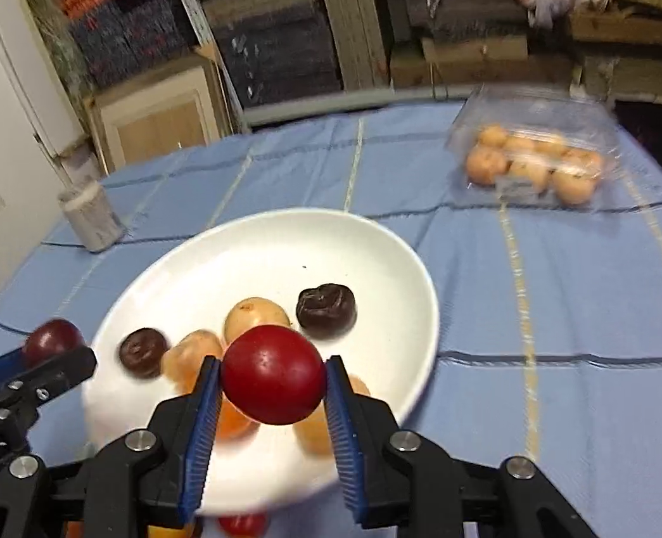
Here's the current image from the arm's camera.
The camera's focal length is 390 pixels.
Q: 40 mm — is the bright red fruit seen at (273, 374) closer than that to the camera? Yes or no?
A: No
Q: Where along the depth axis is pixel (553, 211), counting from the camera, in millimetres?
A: 321 mm
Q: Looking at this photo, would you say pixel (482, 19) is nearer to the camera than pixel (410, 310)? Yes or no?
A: No
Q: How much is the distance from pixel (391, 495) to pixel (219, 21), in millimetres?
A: 1435 mm
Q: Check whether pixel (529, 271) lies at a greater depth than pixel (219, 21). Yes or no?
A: No
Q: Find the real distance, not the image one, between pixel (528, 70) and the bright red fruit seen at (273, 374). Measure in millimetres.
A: 1304 mm
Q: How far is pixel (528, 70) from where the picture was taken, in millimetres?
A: 1013 mm
